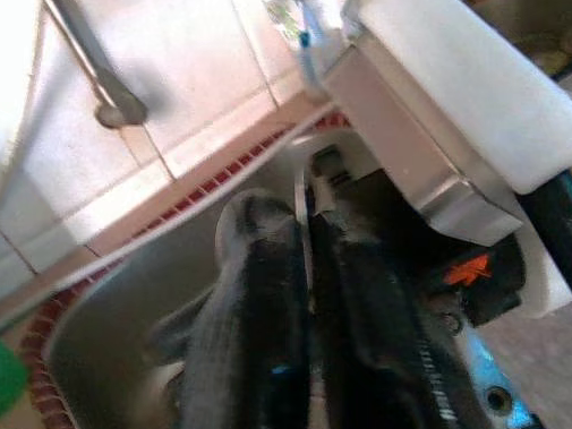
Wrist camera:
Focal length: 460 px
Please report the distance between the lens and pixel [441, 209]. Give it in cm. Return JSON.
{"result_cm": 8.6}
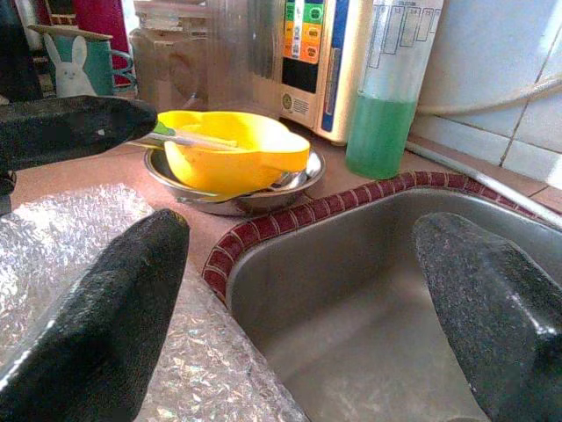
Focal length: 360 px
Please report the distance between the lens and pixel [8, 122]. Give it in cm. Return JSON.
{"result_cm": 15.5}
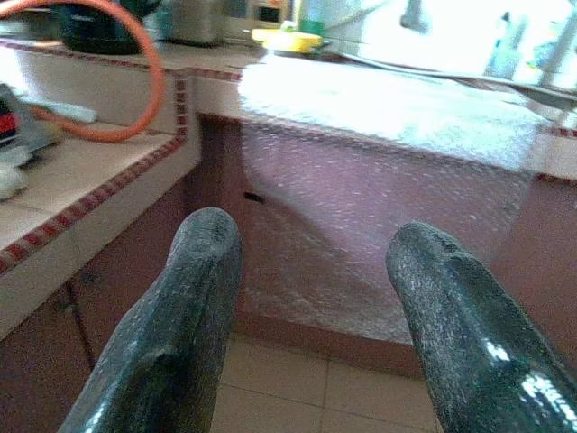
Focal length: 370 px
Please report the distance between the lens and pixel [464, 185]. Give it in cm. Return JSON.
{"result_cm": 59.4}
